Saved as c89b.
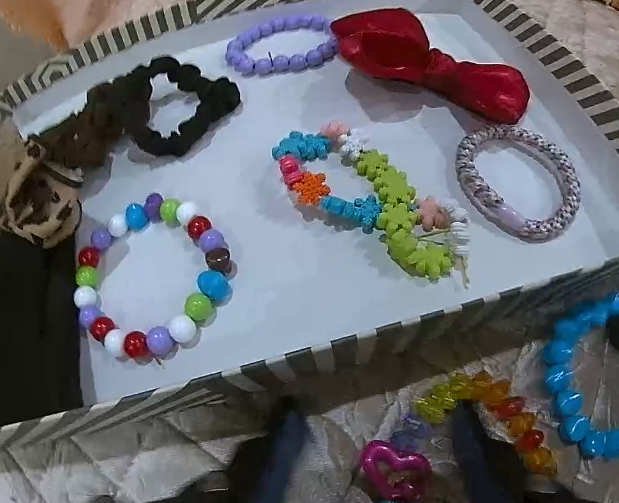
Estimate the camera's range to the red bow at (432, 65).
Around 16.3cm
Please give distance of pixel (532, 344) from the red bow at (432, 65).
Around 13.0cm
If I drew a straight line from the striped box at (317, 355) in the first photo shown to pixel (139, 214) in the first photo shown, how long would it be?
Around 10.2cm
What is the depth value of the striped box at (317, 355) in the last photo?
Around 9.2cm
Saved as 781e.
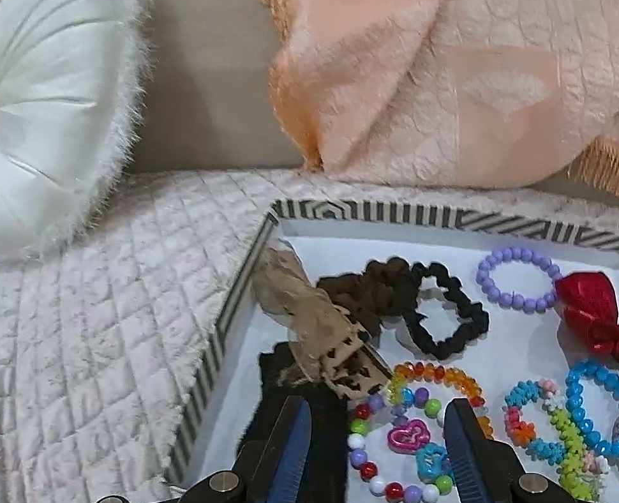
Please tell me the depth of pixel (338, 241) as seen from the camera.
Around 31.7cm
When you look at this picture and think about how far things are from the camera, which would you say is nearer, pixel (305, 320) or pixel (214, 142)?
Pixel (305, 320)
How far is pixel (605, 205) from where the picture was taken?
Around 32.9cm
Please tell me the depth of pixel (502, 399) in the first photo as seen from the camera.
Around 10.6cm
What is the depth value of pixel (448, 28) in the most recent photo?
Around 30.4cm
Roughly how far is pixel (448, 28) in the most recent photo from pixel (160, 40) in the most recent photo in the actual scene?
Around 32.0cm
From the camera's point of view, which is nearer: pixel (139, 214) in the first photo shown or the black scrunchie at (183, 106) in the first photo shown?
Pixel (139, 214) in the first photo shown
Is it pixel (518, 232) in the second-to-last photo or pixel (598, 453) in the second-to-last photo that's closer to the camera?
Pixel (598, 453) in the second-to-last photo
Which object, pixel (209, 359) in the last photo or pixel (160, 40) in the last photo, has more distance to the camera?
Pixel (160, 40) in the last photo
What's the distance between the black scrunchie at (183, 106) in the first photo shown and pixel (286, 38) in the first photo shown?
Around 7.8cm
